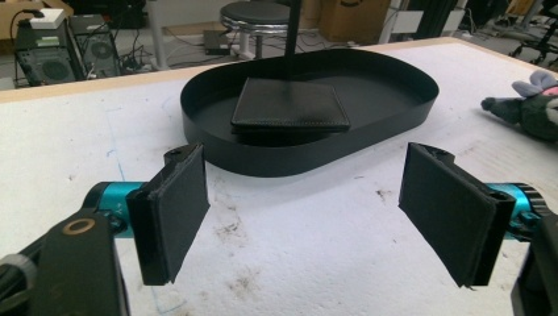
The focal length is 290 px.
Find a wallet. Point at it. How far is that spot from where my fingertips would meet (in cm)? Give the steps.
Where the fingertips would meet: at (303, 177), depth ≈ 11.4 cm
Wallet: at (282, 105), depth ≈ 25.9 cm
Ahead = object depth - fingertip depth = 25.9 - 11.4 = 14.5 cm
Right of the fingertips ≈ -0.7 cm
Down from the fingertips ≈ -5.5 cm
Distance = √(ahead² + right² + down²) = √(14.5² + (-0.7)² + (-5.5)²) = 15.5 cm
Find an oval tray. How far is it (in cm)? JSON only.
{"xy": [386, 91], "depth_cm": 37.1}
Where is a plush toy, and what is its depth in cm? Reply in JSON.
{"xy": [529, 111], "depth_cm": 30.6}
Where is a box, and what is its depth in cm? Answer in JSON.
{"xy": [353, 17], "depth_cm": 241.8}
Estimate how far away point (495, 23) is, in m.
3.411
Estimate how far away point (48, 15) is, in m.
1.232
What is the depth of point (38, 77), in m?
1.106
